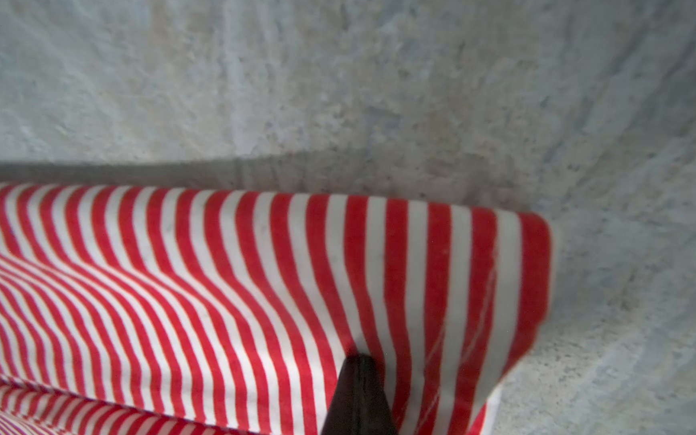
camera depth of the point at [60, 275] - 0.096 meters
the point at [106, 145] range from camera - 0.081 meters
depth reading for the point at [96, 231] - 0.082 meters
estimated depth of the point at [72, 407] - 0.133 meters
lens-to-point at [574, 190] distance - 0.063 meters
